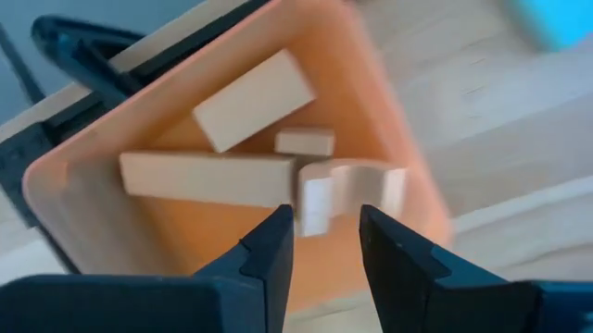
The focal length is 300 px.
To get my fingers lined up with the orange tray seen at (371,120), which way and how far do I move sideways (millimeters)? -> 33 mm right or so.
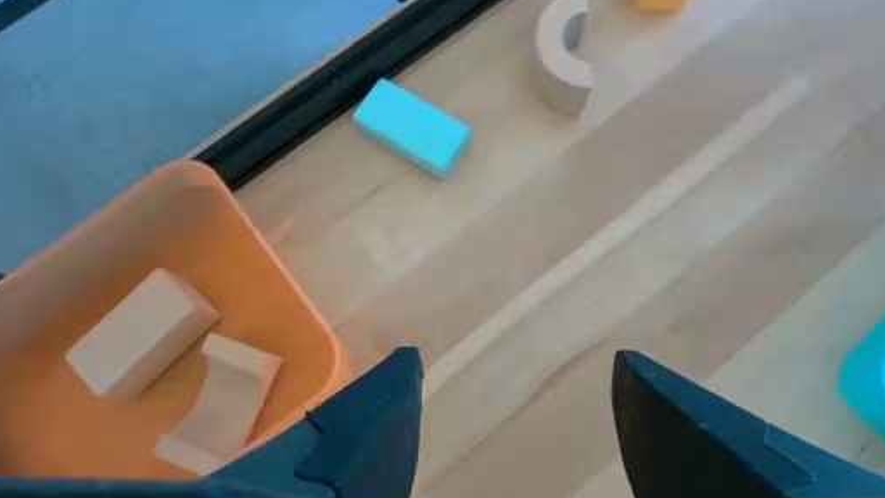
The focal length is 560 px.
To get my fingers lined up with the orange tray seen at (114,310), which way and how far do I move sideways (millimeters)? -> 182 mm left or so.
